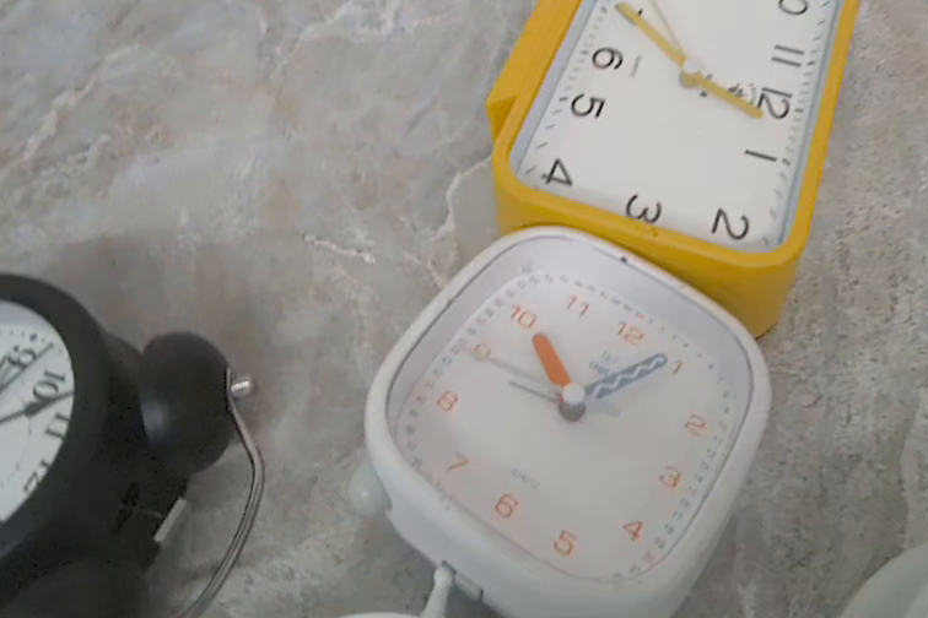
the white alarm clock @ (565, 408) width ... 0.091 metres.
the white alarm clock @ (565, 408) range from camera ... 0.213 metres.
